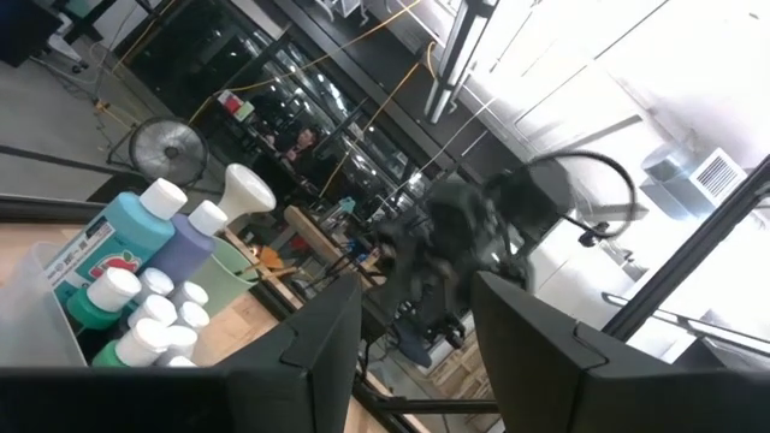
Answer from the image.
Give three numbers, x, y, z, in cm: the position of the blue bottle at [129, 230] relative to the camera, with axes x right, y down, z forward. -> (-19.3, 0.8, 28.9)
